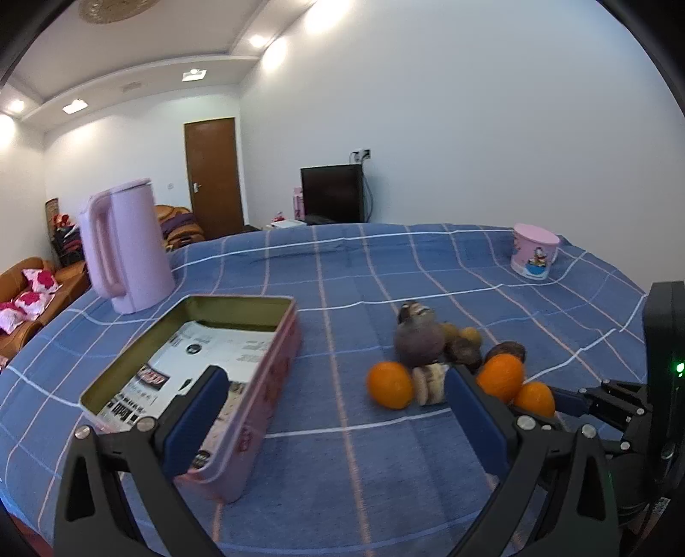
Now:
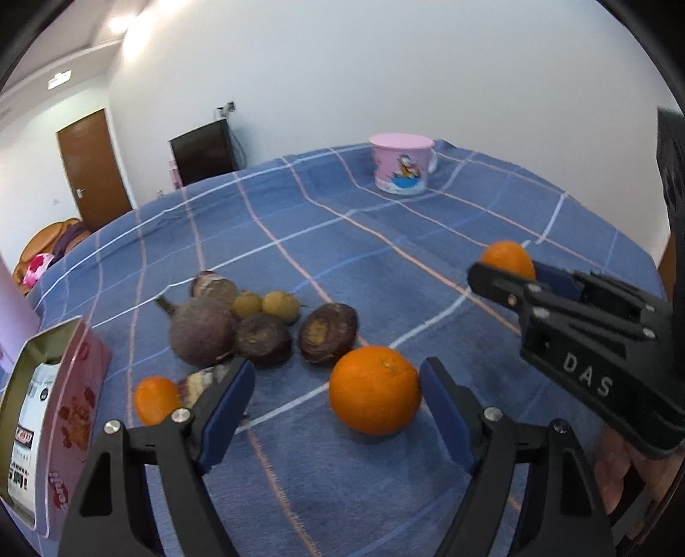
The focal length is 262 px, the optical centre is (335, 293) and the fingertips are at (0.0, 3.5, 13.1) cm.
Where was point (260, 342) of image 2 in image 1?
[468, 355]
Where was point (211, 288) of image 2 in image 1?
[424, 313]
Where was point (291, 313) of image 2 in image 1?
[479, 344]
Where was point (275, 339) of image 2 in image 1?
[475, 355]
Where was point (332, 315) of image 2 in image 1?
[513, 349]
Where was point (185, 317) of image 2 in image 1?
[423, 326]
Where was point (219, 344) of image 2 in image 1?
[440, 351]
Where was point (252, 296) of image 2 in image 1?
[452, 326]
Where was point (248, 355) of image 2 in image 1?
[462, 362]
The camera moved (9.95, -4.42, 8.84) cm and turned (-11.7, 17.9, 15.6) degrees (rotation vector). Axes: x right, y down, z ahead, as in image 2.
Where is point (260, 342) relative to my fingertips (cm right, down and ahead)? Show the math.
Match in image 1: (468, 355)
Lens distortion: too large to triangulate
Depth ≈ 15.3 cm
Right of the camera ≈ -4.5 cm
Down from the camera ≈ 3.0 cm
From the fingertips = (right, down, depth) - fingertips = (-4.5, 3.0, 15.3) - (0.0, 3.5, 13.1) = (-4.5, -0.5, 2.2) cm
Between the fingers? no
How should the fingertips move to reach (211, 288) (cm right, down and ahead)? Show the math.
Match in image 1: (424, 313)
Lens distortion: too large to triangulate
Depth ≈ 18.6 cm
Right of the camera ≈ -9.5 cm
Down from the camera ≈ -0.4 cm
From the fingertips = (right, down, depth) - fingertips = (-9.5, -0.4, 18.6) - (0.0, 3.5, 13.1) = (-9.5, -3.9, 5.5) cm
Between the fingers? no
